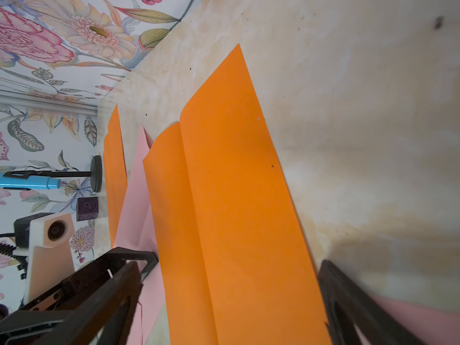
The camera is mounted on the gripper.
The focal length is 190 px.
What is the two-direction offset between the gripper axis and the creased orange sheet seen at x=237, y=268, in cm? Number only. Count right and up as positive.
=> 0.6, -3.9
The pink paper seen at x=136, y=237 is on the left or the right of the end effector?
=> left
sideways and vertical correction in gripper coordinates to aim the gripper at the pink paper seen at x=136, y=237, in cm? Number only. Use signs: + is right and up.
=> -15.7, -15.7
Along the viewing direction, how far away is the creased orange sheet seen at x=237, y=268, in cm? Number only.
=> 14.2
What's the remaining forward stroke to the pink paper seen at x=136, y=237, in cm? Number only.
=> 17.4
